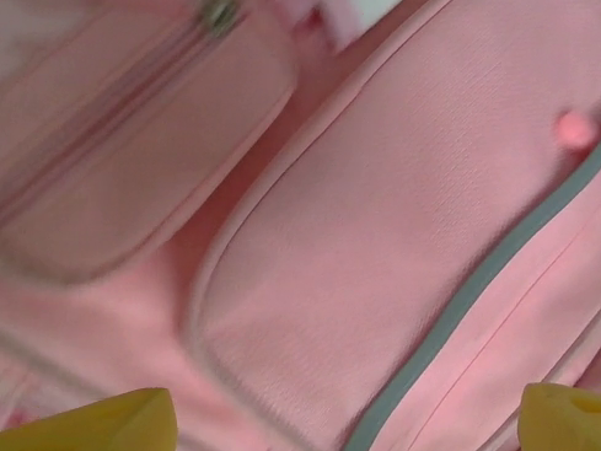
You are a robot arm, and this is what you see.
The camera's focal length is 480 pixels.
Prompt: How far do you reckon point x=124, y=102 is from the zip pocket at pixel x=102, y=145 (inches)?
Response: 0.6

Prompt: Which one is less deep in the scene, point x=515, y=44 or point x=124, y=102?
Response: point x=124, y=102

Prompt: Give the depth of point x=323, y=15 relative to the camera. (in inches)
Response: 6.7

